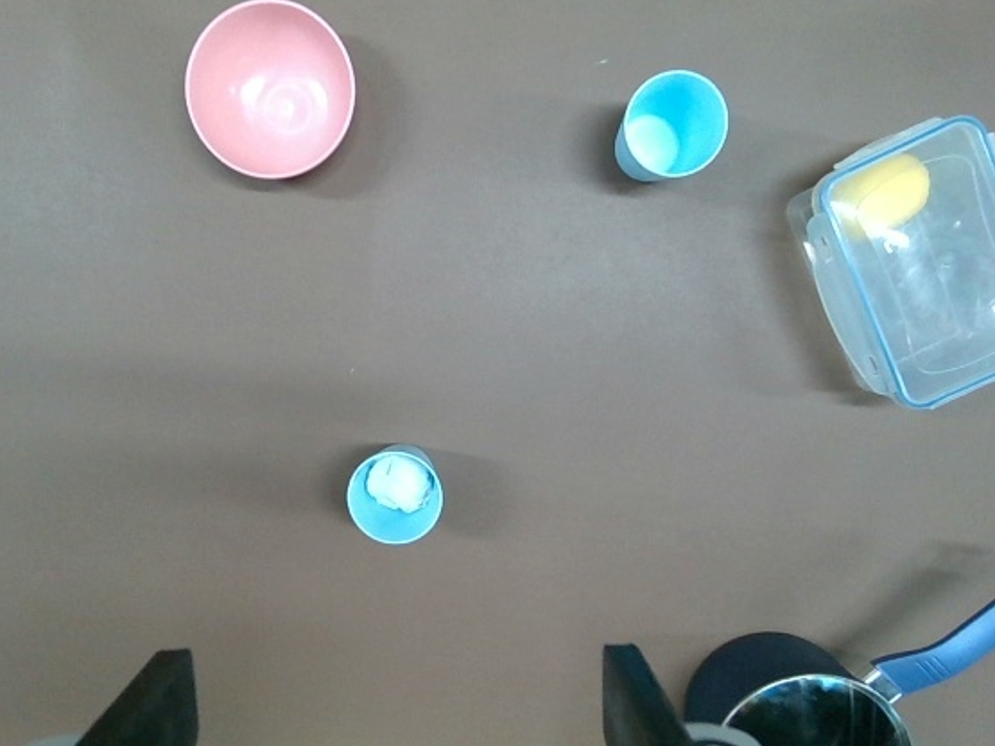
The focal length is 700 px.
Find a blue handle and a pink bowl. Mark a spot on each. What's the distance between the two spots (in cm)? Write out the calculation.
Blue handle: pixel (915, 669), depth ≈ 56.0 cm
Pink bowl: pixel (269, 85), depth ≈ 58.3 cm
Difference across the image ≈ 72.1 cm
Depth difference = 58.3 - 56.0 = 2.3 cm
Straight-line distance = sqrt(difference across the image^2 + depth difference^2) = sqrt(72.1^2 + 2.3^2) = 72.1 cm
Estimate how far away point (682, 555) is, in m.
0.636
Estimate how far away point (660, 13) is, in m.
0.571
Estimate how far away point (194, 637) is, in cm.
66.5
